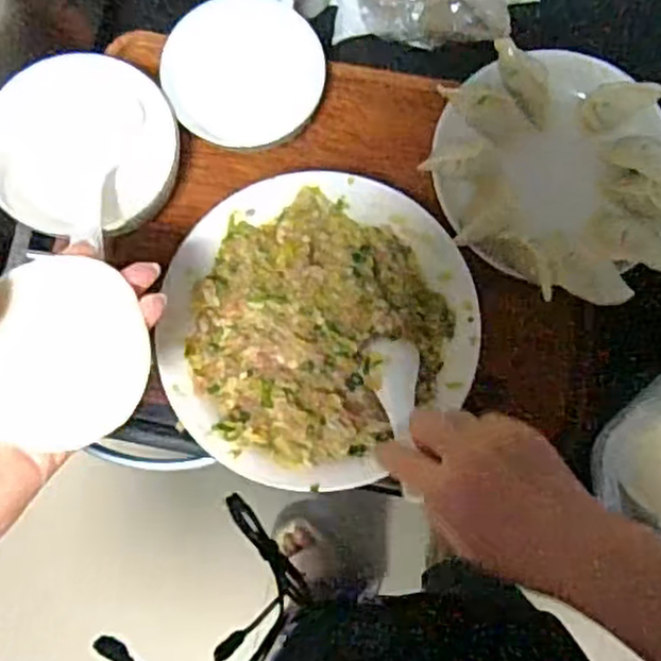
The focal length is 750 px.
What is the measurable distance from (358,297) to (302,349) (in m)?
0.051

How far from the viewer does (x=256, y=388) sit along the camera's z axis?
503 millimetres

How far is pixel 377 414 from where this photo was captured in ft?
1.589

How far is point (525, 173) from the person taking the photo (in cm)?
55.1

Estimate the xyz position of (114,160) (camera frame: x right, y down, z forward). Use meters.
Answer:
(-0.155, -0.123, 0.548)

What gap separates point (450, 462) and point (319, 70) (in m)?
0.294

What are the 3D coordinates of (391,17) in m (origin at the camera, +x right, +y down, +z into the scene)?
(0.045, -0.231, 0.537)

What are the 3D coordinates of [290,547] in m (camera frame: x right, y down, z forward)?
(-0.068, 0.385, 1.369)

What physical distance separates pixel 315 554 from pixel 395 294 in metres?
0.927

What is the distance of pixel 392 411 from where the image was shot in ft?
1.533

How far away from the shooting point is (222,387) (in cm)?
49.8

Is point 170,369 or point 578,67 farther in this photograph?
point 578,67

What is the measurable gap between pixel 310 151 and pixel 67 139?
0.571 ft

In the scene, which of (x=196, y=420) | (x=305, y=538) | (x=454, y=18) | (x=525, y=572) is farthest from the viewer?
(x=305, y=538)

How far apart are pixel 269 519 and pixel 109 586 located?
0.316 m

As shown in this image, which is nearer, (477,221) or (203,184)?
(477,221)

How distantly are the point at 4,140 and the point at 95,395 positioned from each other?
251mm

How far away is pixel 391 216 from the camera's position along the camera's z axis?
0.504 meters

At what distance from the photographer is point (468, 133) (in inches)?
20.93

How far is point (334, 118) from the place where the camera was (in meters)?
0.579

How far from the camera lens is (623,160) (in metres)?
0.530

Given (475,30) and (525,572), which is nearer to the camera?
(525,572)

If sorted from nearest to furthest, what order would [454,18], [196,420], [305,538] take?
[196,420] → [454,18] → [305,538]
